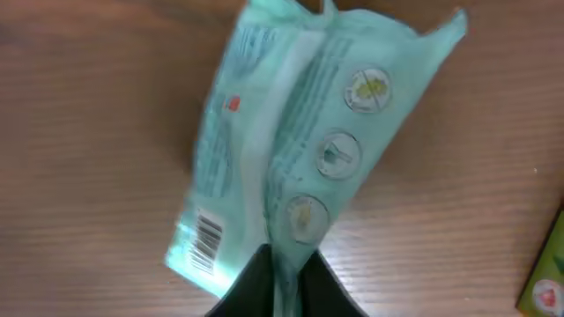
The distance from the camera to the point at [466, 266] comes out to 13.5cm.
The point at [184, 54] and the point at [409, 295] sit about 15.3cm from each other.
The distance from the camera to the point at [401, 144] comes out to 12.8cm.
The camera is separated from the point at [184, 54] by 12.4cm.
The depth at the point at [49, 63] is 12.7cm.
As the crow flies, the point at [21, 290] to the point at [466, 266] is 21.9cm.
